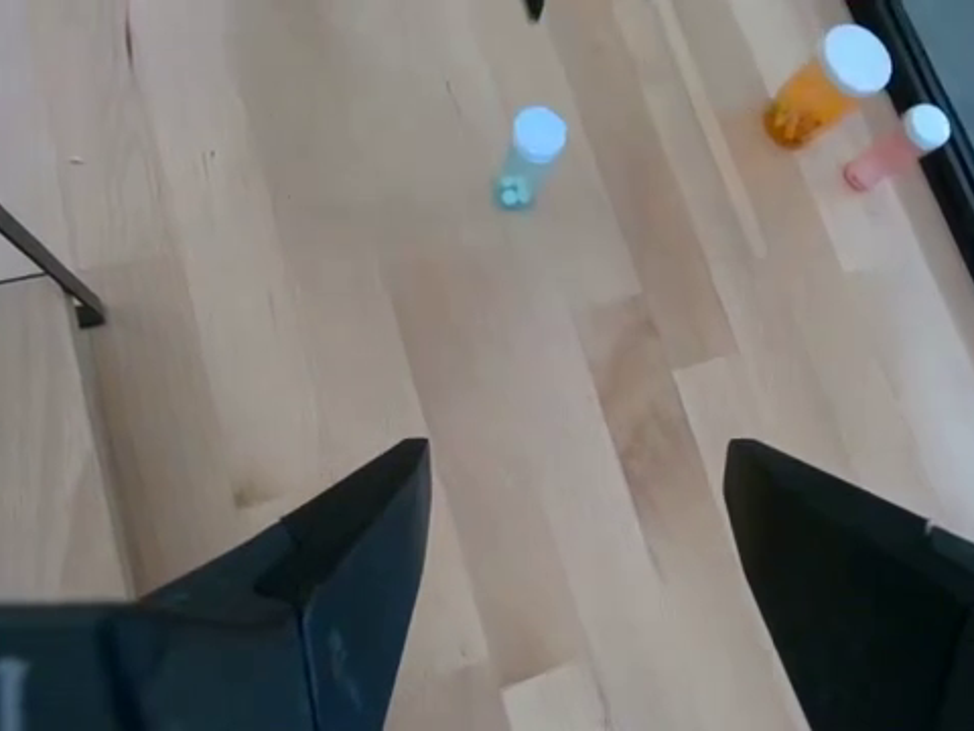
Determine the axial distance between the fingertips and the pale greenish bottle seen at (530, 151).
I'd say 236 mm.
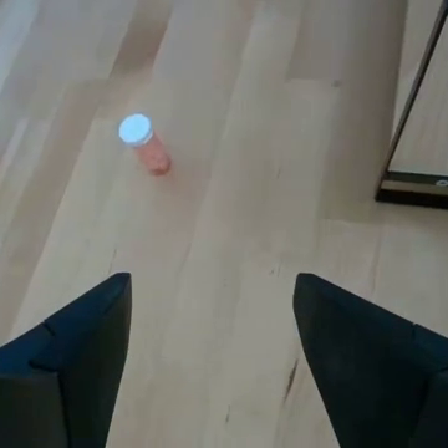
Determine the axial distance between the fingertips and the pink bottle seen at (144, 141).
I'd say 229 mm.
